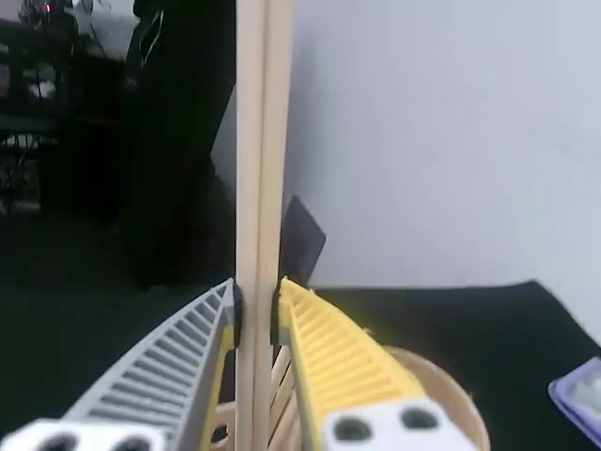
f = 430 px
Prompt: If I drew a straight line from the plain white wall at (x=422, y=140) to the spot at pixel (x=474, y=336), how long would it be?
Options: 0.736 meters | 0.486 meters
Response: 0.486 meters

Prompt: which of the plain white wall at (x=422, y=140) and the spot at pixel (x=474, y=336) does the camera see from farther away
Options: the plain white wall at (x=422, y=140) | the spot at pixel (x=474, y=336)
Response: the plain white wall at (x=422, y=140)

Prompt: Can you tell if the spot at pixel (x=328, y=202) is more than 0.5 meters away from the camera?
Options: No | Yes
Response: Yes

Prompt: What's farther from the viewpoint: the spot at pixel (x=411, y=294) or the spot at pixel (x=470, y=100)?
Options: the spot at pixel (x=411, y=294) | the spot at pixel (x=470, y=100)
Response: the spot at pixel (x=470, y=100)

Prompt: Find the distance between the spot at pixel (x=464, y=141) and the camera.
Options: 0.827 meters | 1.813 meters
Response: 0.827 meters

